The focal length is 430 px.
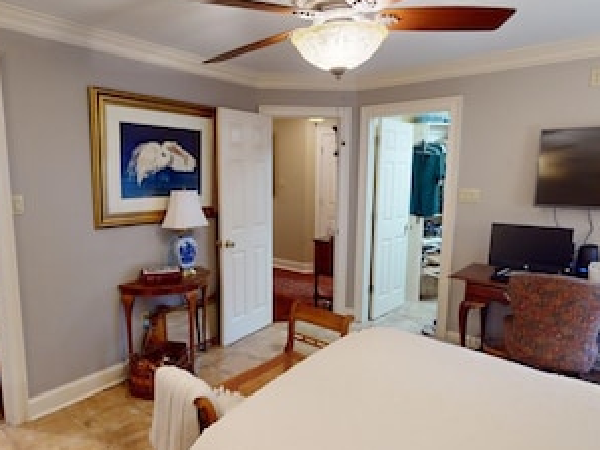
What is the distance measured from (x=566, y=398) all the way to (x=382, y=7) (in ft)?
4.60

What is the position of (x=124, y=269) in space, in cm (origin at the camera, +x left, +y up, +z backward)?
(121, -30, -281)

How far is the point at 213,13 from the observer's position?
2.22m

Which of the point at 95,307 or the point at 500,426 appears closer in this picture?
the point at 500,426

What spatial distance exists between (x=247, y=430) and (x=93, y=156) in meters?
2.02

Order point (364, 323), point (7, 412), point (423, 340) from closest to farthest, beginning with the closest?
point (423, 340) → point (7, 412) → point (364, 323)

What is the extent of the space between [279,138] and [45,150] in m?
3.96

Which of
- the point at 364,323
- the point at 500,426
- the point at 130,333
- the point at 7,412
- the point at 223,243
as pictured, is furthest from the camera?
the point at 364,323

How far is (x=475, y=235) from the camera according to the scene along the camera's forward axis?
3.42 metres

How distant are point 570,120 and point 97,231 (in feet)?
10.4

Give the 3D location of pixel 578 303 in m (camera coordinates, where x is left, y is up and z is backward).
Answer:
(-1.31, -0.38, -2.18)

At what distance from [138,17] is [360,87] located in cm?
205

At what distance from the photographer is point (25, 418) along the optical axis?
231 cm

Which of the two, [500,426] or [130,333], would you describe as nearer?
[500,426]

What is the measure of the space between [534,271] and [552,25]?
1.53 meters

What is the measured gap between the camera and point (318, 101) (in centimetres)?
375

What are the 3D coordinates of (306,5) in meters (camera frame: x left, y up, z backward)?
(-0.01, 0.78, -1.54)

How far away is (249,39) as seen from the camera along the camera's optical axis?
2.67 meters

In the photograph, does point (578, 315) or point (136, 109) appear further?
point (136, 109)

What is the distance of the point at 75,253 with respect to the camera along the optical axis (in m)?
2.51

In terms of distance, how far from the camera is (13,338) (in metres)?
2.23

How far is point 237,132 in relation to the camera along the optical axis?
11.1 feet

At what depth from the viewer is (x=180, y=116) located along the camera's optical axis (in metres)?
3.02
